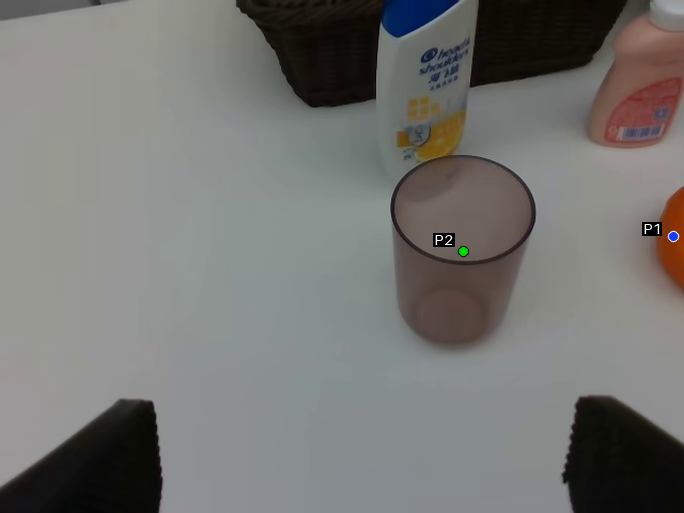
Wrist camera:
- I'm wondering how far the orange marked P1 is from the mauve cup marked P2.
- 0.129 m
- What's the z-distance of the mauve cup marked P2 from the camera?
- 0.368 m
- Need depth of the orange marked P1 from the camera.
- 0.387 m
